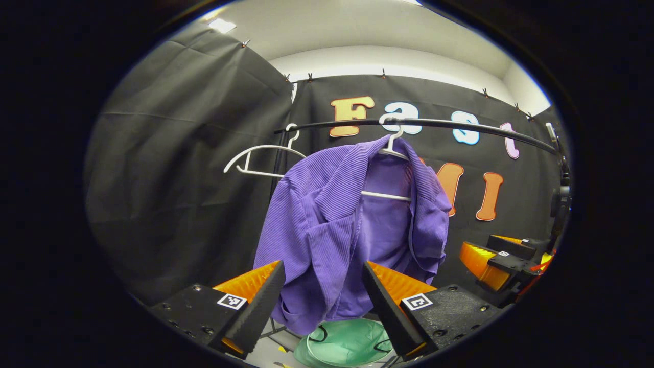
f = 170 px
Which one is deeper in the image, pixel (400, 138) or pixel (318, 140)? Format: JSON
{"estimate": "pixel (318, 140)"}

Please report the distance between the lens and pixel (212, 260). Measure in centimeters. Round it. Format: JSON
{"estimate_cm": 57}

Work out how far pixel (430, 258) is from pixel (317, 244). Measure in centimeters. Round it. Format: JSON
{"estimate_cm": 30}

